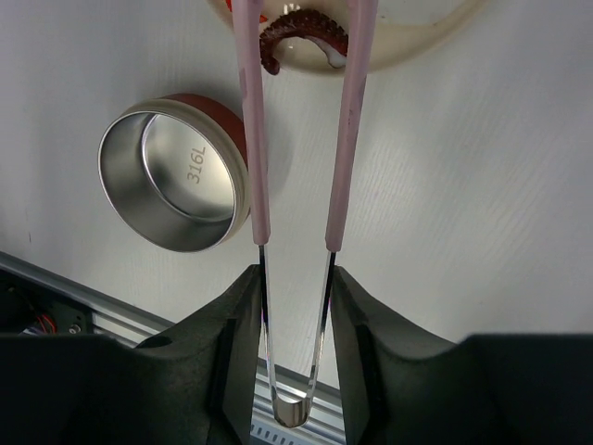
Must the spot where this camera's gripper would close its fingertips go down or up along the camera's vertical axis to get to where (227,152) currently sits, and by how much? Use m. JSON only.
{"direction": "up", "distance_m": 0.067}

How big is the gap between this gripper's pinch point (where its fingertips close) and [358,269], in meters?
0.172

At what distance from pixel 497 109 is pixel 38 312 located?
54.6 centimetres

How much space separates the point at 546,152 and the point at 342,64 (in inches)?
5.62

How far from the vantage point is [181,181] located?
0.307m

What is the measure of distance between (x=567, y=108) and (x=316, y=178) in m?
0.166

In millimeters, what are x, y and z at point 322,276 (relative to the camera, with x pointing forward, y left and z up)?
(326, -20, -45)

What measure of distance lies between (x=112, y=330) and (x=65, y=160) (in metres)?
0.222

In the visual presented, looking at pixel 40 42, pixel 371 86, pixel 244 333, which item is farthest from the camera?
pixel 40 42

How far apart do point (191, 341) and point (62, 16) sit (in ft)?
1.027

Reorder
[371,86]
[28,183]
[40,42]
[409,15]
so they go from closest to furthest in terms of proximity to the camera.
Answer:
[409,15] < [371,86] < [40,42] < [28,183]

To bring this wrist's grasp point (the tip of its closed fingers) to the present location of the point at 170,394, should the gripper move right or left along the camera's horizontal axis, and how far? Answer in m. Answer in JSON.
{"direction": "left", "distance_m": 0.017}

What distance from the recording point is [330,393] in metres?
0.403

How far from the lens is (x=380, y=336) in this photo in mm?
75

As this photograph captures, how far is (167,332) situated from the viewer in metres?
0.082

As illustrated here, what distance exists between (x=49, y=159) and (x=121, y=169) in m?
0.122

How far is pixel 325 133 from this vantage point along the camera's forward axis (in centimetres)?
26.3

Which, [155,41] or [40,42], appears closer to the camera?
[155,41]

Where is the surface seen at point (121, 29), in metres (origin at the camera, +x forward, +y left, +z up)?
(0.265, 0.132, 0.146)

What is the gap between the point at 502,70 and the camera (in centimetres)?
21.5

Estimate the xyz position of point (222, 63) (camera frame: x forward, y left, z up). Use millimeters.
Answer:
(257, 55, 116)

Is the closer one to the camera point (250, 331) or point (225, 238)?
point (250, 331)

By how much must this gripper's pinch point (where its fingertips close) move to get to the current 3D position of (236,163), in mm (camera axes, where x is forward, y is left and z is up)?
(93, 41, 61)

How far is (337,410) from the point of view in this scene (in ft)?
1.343

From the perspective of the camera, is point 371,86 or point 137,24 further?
point 137,24

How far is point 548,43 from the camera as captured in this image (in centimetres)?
20.3

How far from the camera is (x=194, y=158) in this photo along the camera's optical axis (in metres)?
0.293
